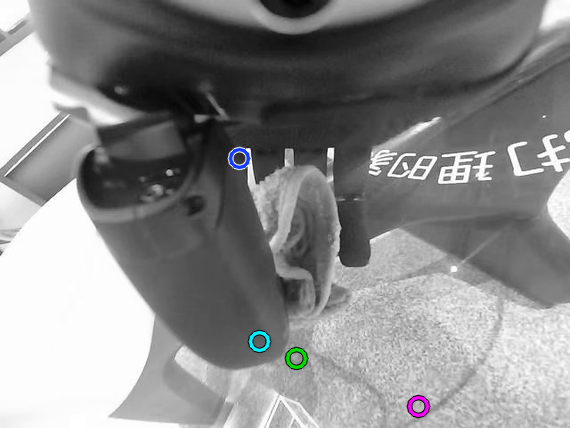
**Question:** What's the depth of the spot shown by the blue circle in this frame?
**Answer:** Estimated at 63 millimeters.

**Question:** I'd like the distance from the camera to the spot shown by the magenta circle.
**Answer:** 378 millimeters, roughly.

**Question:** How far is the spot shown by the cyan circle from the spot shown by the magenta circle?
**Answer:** My estimate is 420 millimeters.

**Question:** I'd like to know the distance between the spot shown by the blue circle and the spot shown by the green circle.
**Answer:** 537 millimeters

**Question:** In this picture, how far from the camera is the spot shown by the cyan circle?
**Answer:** It's roughly 83 millimeters from the lens.

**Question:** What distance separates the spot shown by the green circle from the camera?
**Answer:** I'd say 521 millimeters.

